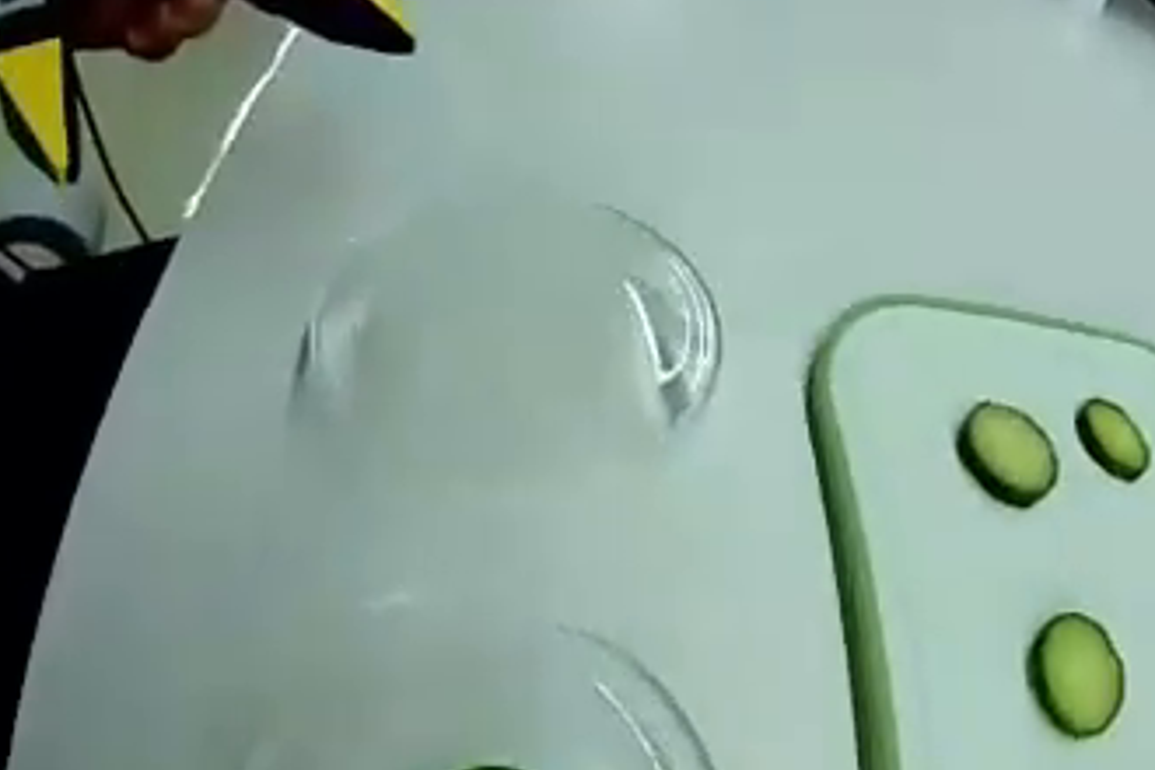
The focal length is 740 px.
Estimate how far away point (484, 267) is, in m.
0.221
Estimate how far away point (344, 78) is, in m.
0.290
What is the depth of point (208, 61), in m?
1.880
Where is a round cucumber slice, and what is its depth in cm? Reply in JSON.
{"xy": [1076, 670], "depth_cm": 13.9}
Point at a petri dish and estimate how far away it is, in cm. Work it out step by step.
Pixel: (509, 337)
Endpoints: (302, 341), (719, 341)
Apparent size = 719 - 302 = 417 px
True size ~ 12.0 cm
Depth = focal length * true size / apparent size = 740 * 12.0 / 417 = 21.3 cm
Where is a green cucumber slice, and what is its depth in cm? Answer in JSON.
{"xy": [1006, 449], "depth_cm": 17.2}
